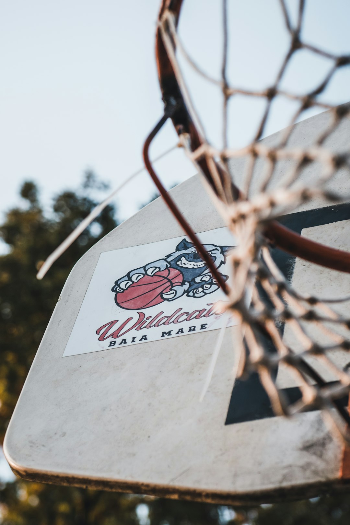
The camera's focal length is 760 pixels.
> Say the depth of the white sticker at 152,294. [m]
1.528 m
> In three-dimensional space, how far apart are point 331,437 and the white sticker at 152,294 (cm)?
50.9 cm
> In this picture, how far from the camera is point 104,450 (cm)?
127.7 cm
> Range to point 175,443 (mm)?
1242 mm
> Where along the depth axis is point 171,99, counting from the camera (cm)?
118.4 cm
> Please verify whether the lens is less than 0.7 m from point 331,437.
nope
